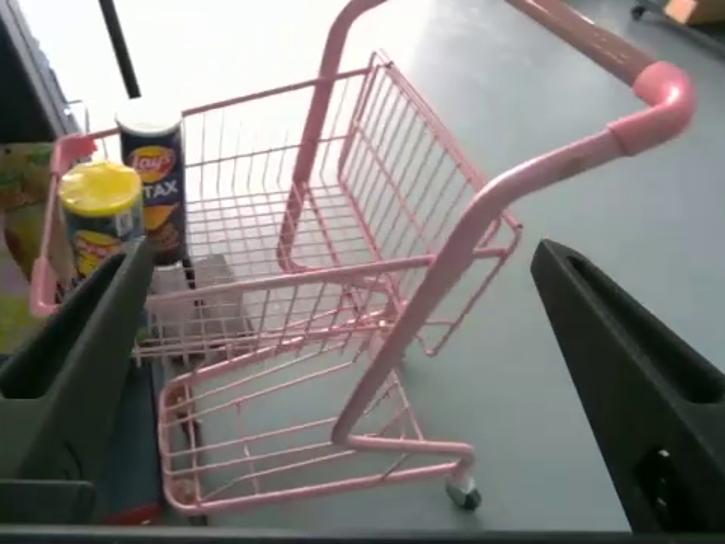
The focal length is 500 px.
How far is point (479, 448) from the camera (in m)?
1.154
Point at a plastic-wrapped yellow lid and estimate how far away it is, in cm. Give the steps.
Pixel: (100, 189)
Opposite edges: (60, 196), (139, 182)
Size in the image = sqrt((139 - 60)^2 + (196 - 182)^2) = 80 px
True size ≈ 6.5 cm
Distance = focal length * true size / size in the image = 500 * 6.5 / 80 = 40.6 cm
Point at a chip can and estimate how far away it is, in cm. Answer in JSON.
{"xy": [147, 120], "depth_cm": 52.2}
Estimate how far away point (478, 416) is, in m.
1.203
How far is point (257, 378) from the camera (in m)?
1.218
